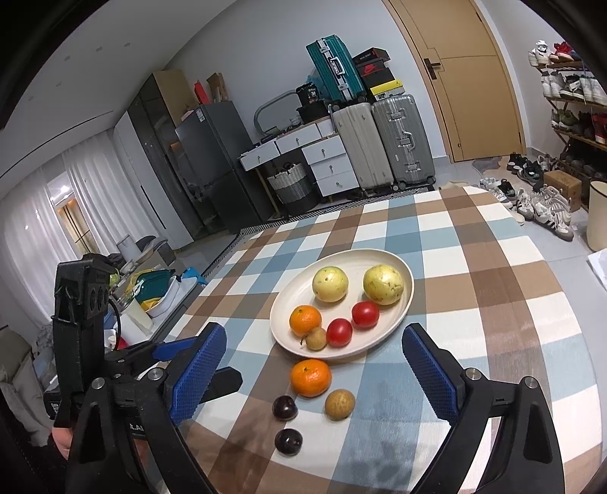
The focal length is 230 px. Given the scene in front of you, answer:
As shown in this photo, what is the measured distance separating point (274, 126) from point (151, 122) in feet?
5.876

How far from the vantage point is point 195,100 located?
2.129 m

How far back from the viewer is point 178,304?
82.2 centimetres

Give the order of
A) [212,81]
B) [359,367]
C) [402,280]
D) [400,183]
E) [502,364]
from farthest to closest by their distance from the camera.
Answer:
1. [212,81]
2. [400,183]
3. [402,280]
4. [359,367]
5. [502,364]

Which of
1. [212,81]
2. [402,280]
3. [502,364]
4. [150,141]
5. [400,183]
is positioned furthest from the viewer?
[150,141]

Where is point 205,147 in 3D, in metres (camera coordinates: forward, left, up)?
(2.095, 1.175, 1.244)

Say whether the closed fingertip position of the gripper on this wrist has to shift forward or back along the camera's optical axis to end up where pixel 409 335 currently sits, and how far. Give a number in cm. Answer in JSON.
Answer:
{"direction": "back", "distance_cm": 2.4}

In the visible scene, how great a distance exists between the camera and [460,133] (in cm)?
176.1

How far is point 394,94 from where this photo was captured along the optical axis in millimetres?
1452

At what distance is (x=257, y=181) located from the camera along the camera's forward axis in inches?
95.42

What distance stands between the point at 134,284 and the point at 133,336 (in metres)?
0.336

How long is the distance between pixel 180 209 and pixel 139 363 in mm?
3494

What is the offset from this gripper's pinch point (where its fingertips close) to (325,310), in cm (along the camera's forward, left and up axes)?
(18.9, -1.4, -2.9)

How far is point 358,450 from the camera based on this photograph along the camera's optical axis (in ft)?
0.496

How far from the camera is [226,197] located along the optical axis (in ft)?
8.013

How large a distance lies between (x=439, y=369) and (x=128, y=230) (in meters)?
4.165

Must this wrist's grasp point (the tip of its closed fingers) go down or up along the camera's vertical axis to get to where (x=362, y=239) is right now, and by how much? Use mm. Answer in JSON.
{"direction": "up", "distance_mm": 82}

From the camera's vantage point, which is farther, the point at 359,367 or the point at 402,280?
the point at 402,280

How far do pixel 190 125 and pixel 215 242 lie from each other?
5.093 feet

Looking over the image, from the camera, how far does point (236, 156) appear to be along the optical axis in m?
2.225

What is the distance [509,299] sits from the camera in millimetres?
200

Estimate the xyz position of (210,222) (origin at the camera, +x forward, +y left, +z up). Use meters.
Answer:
(3.022, 1.470, 0.567)

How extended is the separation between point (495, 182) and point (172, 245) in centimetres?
435.4

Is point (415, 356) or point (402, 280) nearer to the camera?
point (415, 356)

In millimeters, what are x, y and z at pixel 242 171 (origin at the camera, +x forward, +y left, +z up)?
(2272, 773, 972)

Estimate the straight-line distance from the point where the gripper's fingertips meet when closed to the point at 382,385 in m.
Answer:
0.126
